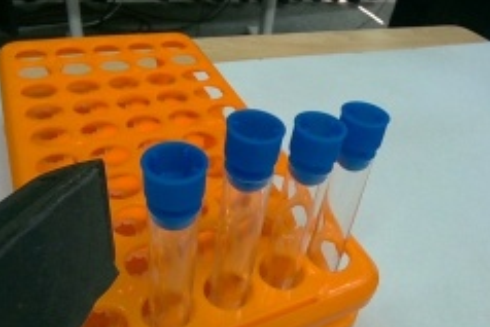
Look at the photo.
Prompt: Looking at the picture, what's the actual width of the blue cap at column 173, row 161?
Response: about 1.4 centimeters

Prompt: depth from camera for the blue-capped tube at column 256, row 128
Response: about 12.5 centimeters

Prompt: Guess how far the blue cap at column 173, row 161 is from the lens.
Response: about 11.4 centimeters

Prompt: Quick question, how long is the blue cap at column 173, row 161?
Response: about 2.2 centimeters

